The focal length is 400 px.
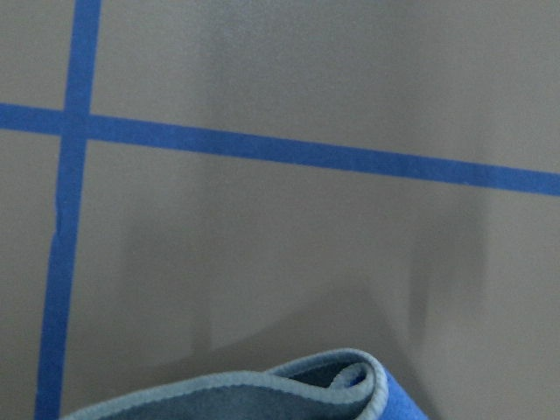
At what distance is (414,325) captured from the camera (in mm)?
183

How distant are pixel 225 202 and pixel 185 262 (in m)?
0.03

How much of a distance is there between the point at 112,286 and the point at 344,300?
0.10 meters

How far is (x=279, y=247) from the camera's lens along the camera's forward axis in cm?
17.5

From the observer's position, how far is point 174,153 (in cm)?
16.9

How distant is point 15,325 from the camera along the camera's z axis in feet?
0.54

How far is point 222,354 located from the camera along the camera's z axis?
175 mm

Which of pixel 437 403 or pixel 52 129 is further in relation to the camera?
pixel 437 403

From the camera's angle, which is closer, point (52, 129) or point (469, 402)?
point (52, 129)

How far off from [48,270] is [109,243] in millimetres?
27

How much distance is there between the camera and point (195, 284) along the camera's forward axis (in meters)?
0.17

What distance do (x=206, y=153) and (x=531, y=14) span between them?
0.16 m

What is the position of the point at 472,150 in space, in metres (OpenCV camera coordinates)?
(0.086, -0.026, 0.181)

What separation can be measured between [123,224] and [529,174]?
0.594ft

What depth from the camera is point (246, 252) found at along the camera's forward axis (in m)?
0.17

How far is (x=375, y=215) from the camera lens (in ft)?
0.59

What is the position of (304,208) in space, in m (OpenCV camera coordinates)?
(0.010, 0.000, 0.175)

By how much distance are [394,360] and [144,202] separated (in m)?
0.13

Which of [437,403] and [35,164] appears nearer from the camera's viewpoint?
[35,164]

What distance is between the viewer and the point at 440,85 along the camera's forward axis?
0.18 metres

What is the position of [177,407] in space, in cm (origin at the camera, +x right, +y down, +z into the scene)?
(-4.0, 7.6, 15.5)
